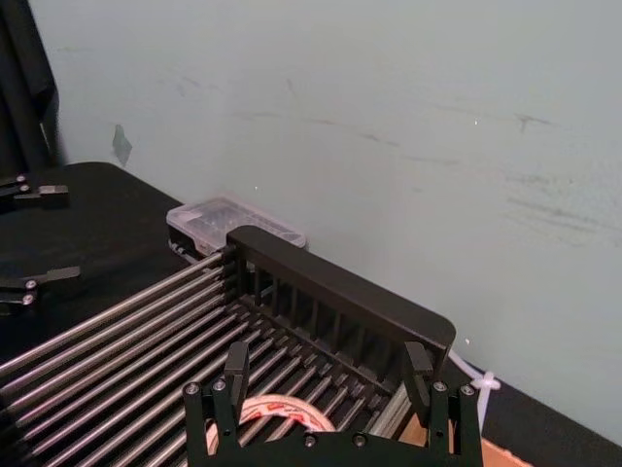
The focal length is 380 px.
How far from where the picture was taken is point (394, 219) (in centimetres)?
36.8

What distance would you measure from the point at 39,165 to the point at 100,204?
391 millimetres

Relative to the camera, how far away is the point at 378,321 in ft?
0.92

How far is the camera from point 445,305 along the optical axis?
363 millimetres

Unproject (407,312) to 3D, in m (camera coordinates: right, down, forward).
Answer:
(0.069, 0.054, 0.281)

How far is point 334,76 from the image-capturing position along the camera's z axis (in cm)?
35.5

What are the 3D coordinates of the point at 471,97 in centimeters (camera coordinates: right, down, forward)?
(11.9, -10.6, 28.6)

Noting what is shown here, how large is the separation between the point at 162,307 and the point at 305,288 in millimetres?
118

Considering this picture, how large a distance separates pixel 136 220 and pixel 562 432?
1.784 ft

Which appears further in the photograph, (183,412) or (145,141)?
(145,141)

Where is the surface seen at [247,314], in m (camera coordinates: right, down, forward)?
(-0.065, 0.074, 0.375)

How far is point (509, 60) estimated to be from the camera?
0.860ft

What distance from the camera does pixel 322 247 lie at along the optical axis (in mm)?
445

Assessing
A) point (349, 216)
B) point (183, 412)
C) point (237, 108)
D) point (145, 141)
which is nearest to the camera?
point (183, 412)

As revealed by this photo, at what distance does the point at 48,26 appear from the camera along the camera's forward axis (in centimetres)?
71.8

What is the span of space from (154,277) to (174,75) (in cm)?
27.8

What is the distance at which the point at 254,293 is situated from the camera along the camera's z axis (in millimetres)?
393

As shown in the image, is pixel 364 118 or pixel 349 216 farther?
pixel 349 216

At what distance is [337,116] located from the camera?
0.37m

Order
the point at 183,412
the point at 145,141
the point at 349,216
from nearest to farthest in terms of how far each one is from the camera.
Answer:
the point at 183,412 → the point at 349,216 → the point at 145,141

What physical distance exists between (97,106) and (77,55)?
0.304ft

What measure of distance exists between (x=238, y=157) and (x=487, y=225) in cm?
30.8

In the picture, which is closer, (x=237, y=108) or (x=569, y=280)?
(x=569, y=280)
